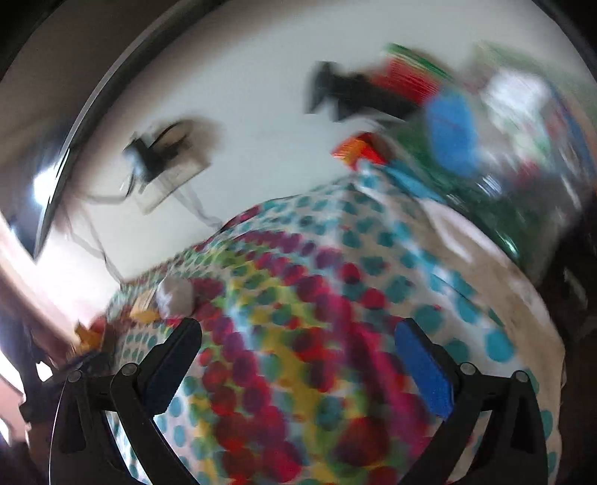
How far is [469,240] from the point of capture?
0.143 m

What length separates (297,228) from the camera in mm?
296

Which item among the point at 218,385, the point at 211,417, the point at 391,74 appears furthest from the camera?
the point at 391,74

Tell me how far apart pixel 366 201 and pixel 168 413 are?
33.9 centimetres

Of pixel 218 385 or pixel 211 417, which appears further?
pixel 218 385

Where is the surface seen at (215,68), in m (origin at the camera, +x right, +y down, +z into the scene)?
(-0.114, -0.256, 0.225)

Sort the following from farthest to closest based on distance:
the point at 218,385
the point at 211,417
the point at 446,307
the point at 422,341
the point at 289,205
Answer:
the point at 289,205 > the point at 218,385 > the point at 211,417 > the point at 446,307 > the point at 422,341

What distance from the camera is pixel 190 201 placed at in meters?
0.372

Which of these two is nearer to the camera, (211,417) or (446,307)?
(446,307)

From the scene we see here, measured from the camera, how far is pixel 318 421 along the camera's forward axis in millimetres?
124

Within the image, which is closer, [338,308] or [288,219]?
[338,308]

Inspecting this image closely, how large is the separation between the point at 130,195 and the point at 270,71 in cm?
33.7

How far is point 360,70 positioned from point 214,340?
386 mm

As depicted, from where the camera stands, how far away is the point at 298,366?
0.163 meters

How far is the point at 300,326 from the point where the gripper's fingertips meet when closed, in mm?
65

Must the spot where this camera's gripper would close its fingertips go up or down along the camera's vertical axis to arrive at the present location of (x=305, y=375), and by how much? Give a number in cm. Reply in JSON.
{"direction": "down", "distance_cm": 5.4}

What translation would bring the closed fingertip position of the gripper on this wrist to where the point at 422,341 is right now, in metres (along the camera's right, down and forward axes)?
(0.051, 0.001, -0.048)

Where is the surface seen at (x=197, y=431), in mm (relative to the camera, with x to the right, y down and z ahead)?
(-92, 164, 149)

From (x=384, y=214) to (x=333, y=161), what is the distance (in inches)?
5.65

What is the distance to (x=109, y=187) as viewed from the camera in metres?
0.335

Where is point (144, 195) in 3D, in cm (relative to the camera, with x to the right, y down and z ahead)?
(-28.5, -10.9, 35.0)

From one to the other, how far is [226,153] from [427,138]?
0.910 feet

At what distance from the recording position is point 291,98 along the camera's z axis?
0.264 metres

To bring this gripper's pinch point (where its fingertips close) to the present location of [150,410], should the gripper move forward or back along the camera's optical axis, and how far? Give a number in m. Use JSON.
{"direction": "back", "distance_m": 0.076}

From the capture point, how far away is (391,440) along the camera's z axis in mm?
94

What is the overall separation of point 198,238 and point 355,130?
1.142 feet

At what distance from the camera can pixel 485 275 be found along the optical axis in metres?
0.124
